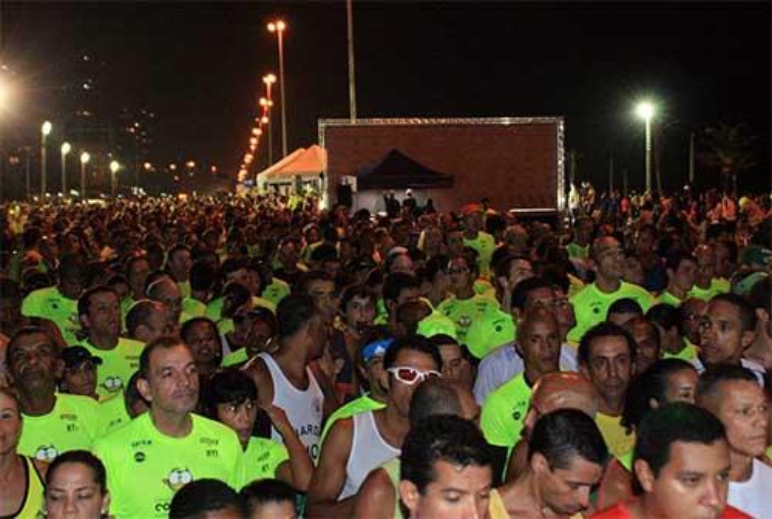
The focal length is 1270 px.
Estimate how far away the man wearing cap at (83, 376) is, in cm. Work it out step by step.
Edges: (80, 346), (80, 395)
Real size ≈ 31.4 cm
Apparent size = 395 - 346 = 49 px
Depth = focal length * real size / apparent size = 1270 * 31.4 / 49 = 813.8 cm
